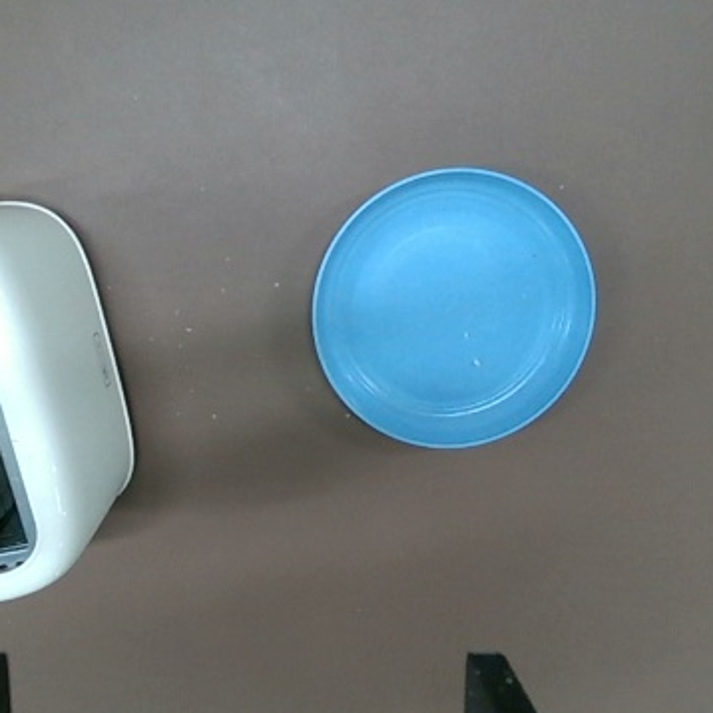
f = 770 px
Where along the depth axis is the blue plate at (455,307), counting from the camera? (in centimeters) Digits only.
55.4
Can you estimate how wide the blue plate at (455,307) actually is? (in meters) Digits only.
0.199
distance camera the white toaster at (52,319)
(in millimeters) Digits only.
450
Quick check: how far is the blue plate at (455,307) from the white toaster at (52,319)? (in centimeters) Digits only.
27.7
